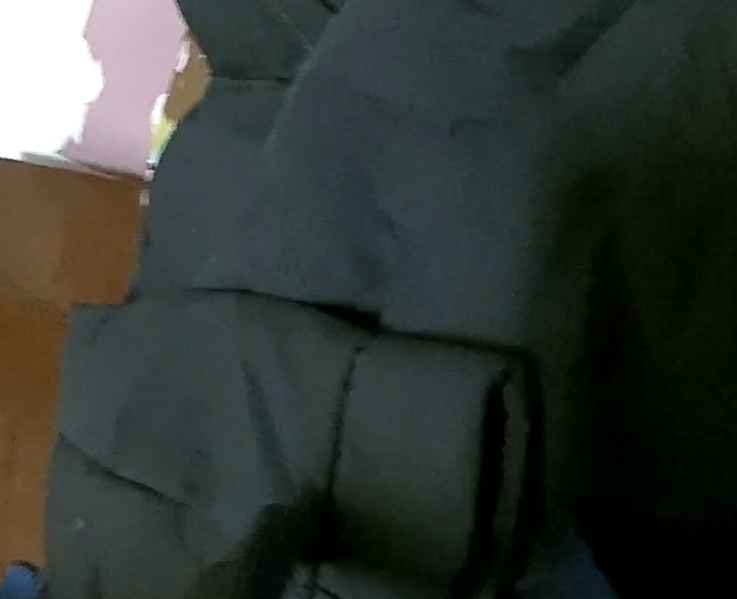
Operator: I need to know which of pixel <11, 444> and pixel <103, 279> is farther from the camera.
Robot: Pixel <103, 279>.
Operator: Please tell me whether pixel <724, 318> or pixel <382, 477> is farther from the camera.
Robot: Pixel <382, 477>.
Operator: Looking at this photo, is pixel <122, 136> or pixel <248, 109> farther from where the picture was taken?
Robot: Pixel <122, 136>.
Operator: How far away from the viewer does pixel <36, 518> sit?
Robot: ~76.8 cm.
